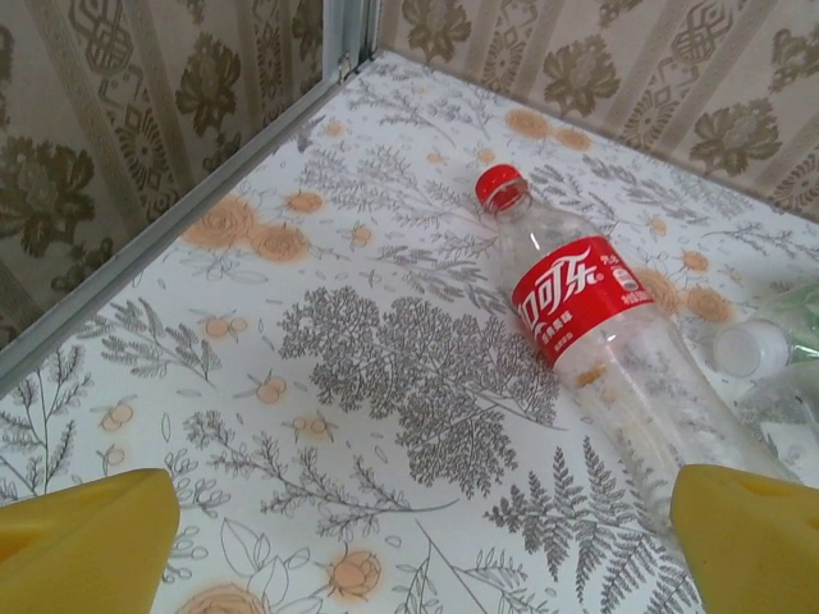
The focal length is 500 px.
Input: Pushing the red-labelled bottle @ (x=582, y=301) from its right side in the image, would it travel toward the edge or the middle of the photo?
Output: the middle
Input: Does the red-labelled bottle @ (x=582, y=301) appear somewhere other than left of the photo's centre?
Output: yes
